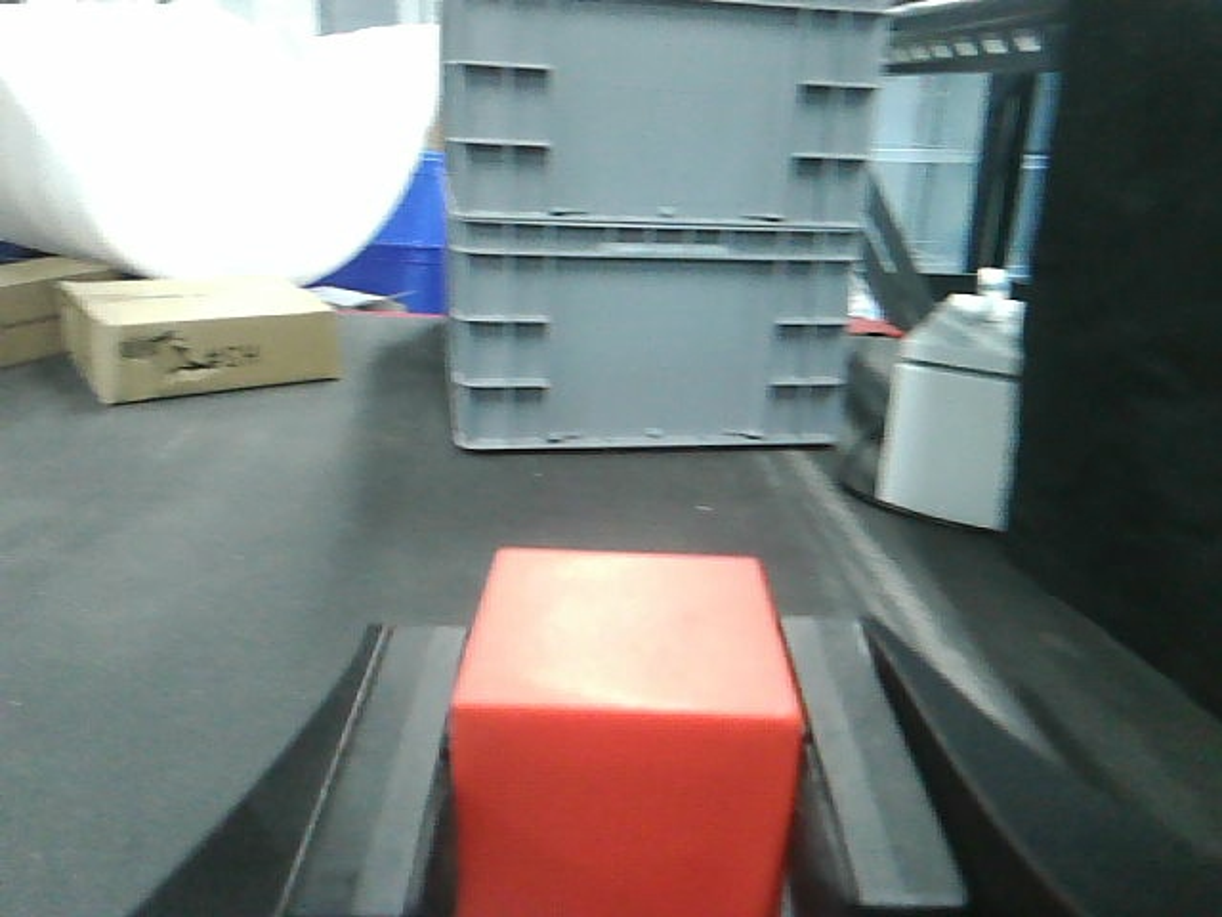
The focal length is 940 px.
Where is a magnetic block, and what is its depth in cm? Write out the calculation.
Pixel: (625, 715)
Edge pixels: (451, 732), (800, 732)
Span in the image = 800 - 451 = 349 px
Real span ~ 3.4 cm
Distance = focal length * real span / span in the image = 940 * 3.4 / 349 = 9.2 cm
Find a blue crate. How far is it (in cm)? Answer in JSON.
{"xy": [401, 266], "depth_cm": 168.3}
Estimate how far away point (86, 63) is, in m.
1.100
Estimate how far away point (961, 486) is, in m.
0.765
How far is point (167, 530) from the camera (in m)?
0.728
